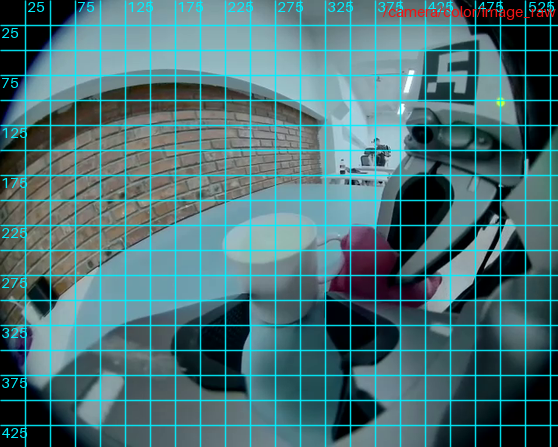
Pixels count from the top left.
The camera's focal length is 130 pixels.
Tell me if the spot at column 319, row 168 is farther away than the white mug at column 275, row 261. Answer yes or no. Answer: Yes.
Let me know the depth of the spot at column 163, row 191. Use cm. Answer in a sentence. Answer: The depth of the spot at column 163, row 191 is 44.8 cm.
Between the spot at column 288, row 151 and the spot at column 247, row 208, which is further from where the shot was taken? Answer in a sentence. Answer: Of the two, the spot at column 247, row 208 and the spot at column 288, row 151, the farther is the spot at column 288, row 151.
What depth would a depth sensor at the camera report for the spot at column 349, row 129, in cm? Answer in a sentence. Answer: The camera sees the spot at column 349, row 129 at a depth of 197.8 cm.
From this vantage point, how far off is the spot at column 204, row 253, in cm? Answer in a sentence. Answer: In camera coordinates, the spot at column 204, row 253 has a depth of 26.5 cm.
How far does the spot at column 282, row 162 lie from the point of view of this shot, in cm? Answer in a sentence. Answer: The depth at the spot at column 282, row 162 is 99.0 cm.
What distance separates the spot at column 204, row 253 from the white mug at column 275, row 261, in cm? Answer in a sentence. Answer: The distance of the spot at column 204, row 253 from the white mug at column 275, row 261 is about 24.7 cm.
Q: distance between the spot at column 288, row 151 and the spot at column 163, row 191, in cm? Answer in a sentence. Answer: The real-world distance between the spot at column 288, row 151 and the spot at column 163, row 191 is approximately 93.3 cm.
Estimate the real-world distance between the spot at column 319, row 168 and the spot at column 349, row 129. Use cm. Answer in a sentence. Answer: The actual distance between the spot at column 319, row 168 and the spot at column 349, row 129 is close to 148.0 cm.
